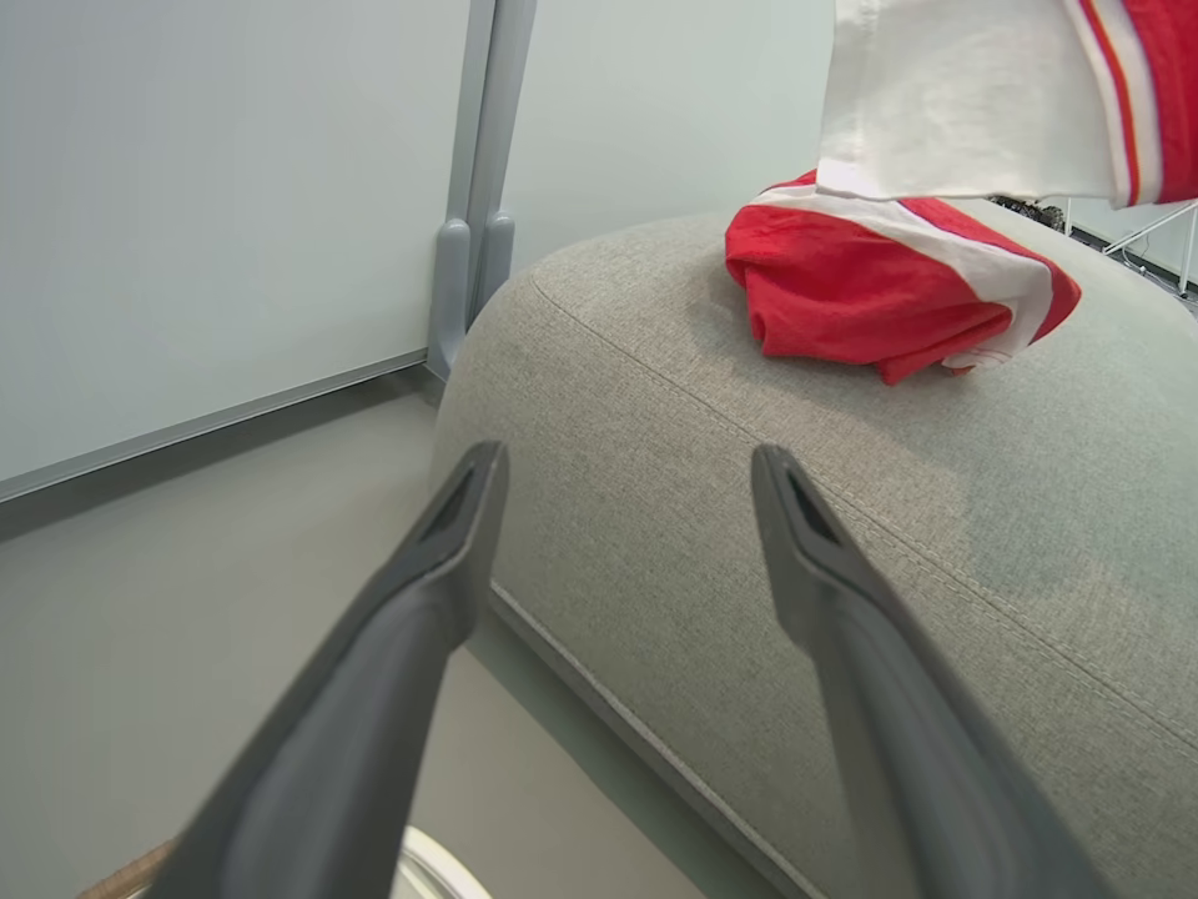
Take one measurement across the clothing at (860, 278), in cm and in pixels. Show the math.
True size ≈ 19.1 cm
Edge pixels: (726, 248), (1057, 324)
Size in pixels = √((1057 - 726)² + (324 - 248)²) = 340 px
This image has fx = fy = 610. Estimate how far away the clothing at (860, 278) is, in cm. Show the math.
Distance from the camera = focal length · true size / size in pixels = 610 · 19.1 / 340 = 34.3 cm
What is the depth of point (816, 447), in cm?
31.5
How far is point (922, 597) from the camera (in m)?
0.282
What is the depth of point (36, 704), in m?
0.399
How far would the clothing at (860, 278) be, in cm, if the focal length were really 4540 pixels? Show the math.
Distance from the camera = focal length · true size / size in pixels = 4540 · 19.1 / 340 = 255.0 cm
